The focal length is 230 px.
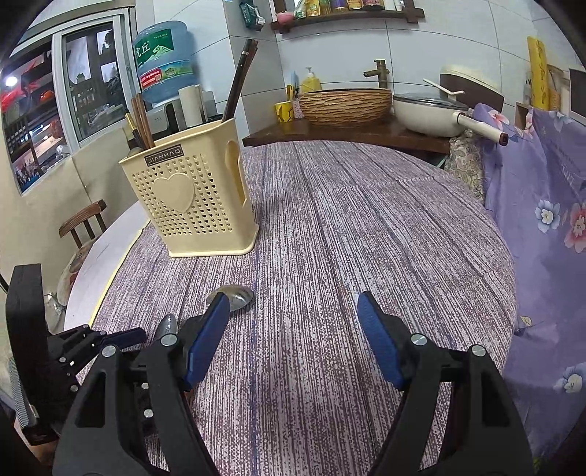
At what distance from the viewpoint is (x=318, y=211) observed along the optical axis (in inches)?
12.71

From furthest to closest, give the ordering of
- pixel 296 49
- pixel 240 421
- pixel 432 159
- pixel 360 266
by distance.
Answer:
1. pixel 296 49
2. pixel 432 159
3. pixel 360 266
4. pixel 240 421

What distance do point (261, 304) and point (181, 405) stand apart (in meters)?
0.167

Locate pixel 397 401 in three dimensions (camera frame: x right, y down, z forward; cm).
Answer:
(7.5, 11.9, 11.7)

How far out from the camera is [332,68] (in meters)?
0.899

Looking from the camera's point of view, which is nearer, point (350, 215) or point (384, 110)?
point (350, 215)

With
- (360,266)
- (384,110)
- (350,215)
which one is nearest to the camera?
(360,266)

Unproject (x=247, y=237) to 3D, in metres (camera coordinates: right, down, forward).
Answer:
(-0.057, 0.001, 0.271)

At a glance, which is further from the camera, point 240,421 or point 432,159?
point 432,159

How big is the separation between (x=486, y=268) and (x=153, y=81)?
1131 millimetres

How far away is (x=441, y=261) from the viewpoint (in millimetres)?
211

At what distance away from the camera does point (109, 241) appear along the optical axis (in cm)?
36.4

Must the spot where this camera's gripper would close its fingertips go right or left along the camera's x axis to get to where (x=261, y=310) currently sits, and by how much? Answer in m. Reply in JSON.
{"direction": "left", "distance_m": 0.031}

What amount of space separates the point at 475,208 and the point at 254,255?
13.59 inches

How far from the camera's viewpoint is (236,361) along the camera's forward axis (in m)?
0.165

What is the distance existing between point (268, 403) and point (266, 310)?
0.090 meters

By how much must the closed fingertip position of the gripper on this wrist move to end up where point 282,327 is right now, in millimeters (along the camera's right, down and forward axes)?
(-11, 43, 58)

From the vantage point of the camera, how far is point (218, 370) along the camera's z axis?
15.8cm

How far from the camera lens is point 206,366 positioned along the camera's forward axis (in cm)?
7.5

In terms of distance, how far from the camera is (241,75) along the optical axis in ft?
0.656

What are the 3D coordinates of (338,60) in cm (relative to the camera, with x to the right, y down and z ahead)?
(22.3, -88.1, 86.0)

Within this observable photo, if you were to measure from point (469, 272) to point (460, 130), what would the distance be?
593mm

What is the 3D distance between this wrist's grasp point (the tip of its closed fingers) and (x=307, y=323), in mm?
71

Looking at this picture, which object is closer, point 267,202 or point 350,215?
point 350,215

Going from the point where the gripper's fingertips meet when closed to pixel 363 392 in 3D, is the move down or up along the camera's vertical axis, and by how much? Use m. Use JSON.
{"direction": "down", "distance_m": 0.077}

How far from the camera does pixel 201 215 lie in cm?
24.2

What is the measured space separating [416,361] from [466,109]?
0.793 metres
